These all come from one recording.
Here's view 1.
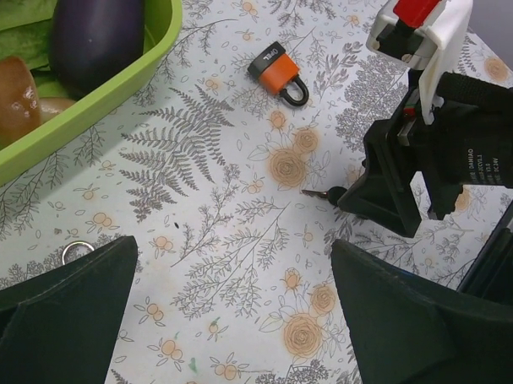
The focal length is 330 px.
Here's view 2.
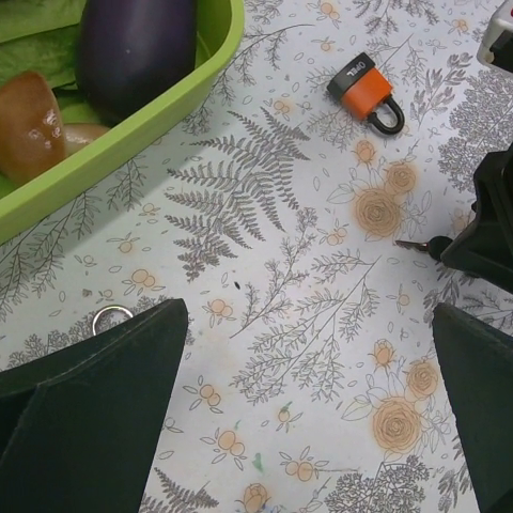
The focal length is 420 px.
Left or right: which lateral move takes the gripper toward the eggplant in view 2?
left
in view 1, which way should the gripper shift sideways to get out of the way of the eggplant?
right
